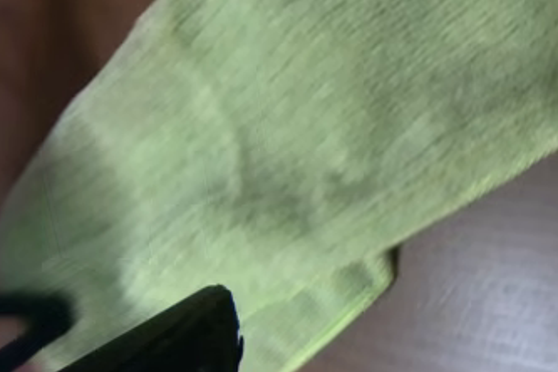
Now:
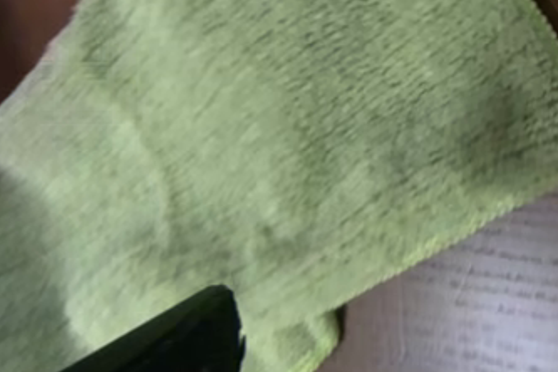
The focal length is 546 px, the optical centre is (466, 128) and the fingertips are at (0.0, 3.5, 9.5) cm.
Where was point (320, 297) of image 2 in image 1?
[383, 233]
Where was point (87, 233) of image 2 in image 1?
[168, 189]
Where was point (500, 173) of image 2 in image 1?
[547, 117]
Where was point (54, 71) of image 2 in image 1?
[146, 42]
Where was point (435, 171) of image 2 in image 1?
[490, 117]
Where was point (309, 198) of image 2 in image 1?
[375, 146]
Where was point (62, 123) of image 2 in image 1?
[152, 89]
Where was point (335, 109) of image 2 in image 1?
[400, 69]
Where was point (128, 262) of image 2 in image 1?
[202, 210]
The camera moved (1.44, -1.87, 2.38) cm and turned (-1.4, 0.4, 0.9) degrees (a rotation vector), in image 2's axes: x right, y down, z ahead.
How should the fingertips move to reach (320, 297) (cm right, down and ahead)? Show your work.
In image 1: (383, 233)
Lens distortion: small
Corrected for the turn = (383, 233) rotated by (1.4, -0.4, -0.9) degrees = (381, 221)
Shift in y = 221 − 297 = -76 px
Pixels from centre = 221 − 128 = 93 px
Depth = (focal length × move down − pixels from centre × move ahead) ÷ shift = (546 × (-1.87) − 93 × 2.38) ÷ (-76) = (-1021.02 − 221.34) ÷ (-76) = -1242.36 ÷ (-76) = 16.3 cm
Right of the camera = (x − centre x) × depth ÷ focal length = (320 − 466) × 16.3 ÷ 546 = -4.4 cm
Down from the camera = (y − centre y) × depth ÷ focal length = (297 − 128) × 16.3 ÷ 546 = 5.0 cm
Offset = (right, down, depth) − fingertips = (-4.4, 5.0, 16.3) − (0.0, 3.5, 9.5) = (-4.4, 1.5, 6.8) cm
Between the fingers? no
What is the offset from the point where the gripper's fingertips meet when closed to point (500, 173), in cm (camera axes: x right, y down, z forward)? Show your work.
In image 1: (547, 117)
Lens distortion: small
Corrected for the turn = (547, 117) rotated by (1.4, -0.4, -0.9) degrees = (543, 102)
Shift in y = 102 − 173 = -71 px
Pixels from centre = 102 − 128 = -26 px
Depth = (focal length × move down − pixels from centre × move ahead) ÷ shift = (546 × (-1.87) − (-26) × 2.38) ÷ (-71) = (-1021.02 − (-61.88)) ÷ (-71) = -959.14 ÷ (-71) = 13.5 cm
Right of the camera = (x − centre x) × depth ÷ focal length = (500 − 466) × 13.5 ÷ 546 = 0.8 cm
Down from the camera = (y − centre y) × depth ÷ focal length = (173 − 128) × 13.5 ÷ 546 = 1.1 cm
Offset = (right, down, depth) − fingertips = (0.8, 1.1, 13.5) − (0.0, 3.5, 9.5) = (0.8, -2.4, 4.0) cm
Between the fingers? no
